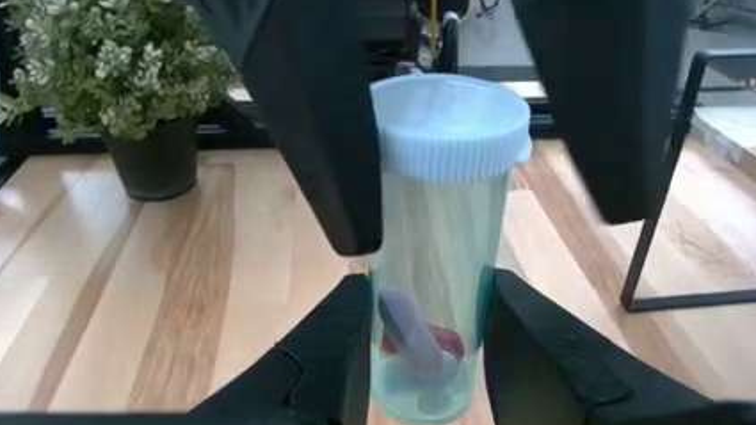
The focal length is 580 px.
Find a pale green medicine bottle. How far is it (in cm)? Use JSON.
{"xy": [438, 240], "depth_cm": 8.7}
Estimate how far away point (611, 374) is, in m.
0.07
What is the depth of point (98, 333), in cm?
38.0
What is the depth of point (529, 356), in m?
0.08
